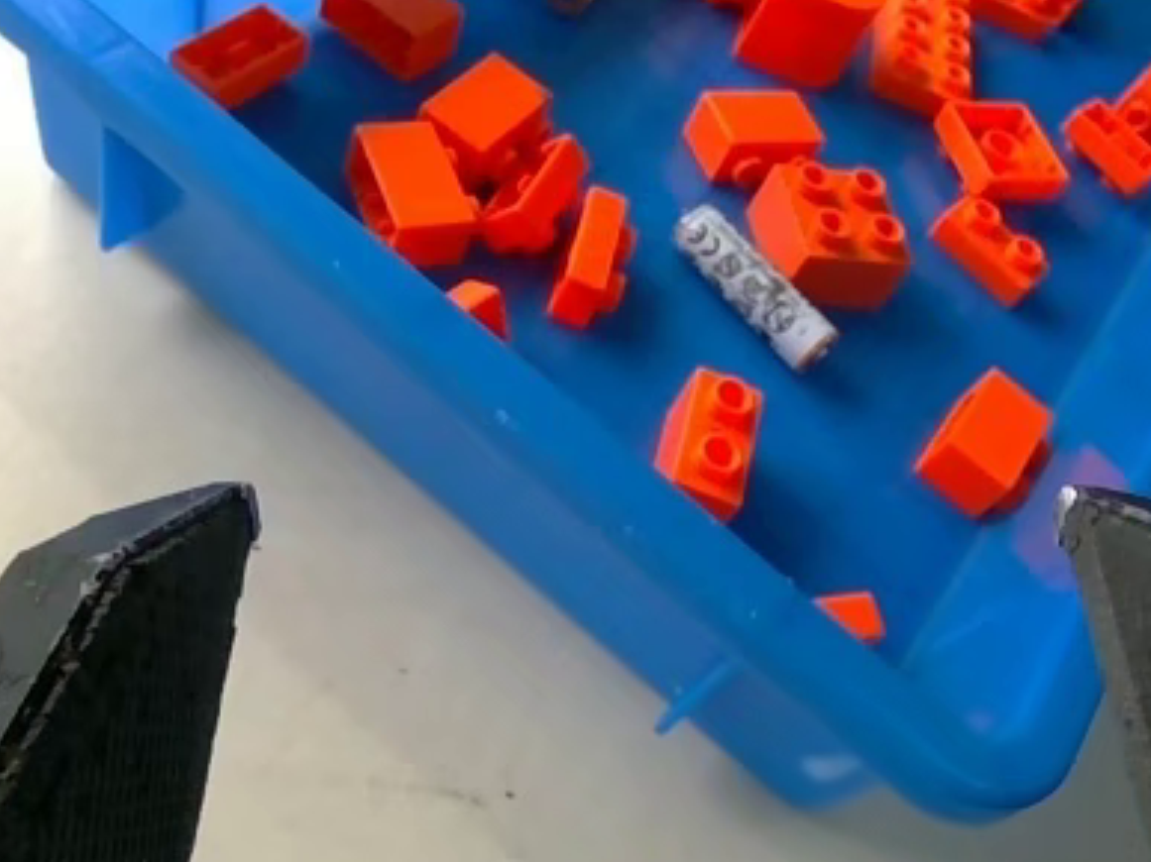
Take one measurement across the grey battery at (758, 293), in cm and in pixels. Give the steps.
Real size ≈ 4.4 cm
Edges: (684, 215), (818, 355)
Apparent size = √((818 − 684)² + (355 − 215)²) = 194 px
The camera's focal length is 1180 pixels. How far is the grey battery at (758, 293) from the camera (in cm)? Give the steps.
Depth = focal length × real size ÷ apparent size = 1180 × 4.4 ÷ 194 = 26.8 cm
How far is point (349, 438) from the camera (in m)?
0.23
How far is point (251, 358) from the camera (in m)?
0.23
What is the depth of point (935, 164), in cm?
32.0
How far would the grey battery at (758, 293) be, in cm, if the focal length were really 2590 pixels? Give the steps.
Depth = focal length × real size ÷ apparent size = 2590 × 4.4 ÷ 194 = 58.7 cm
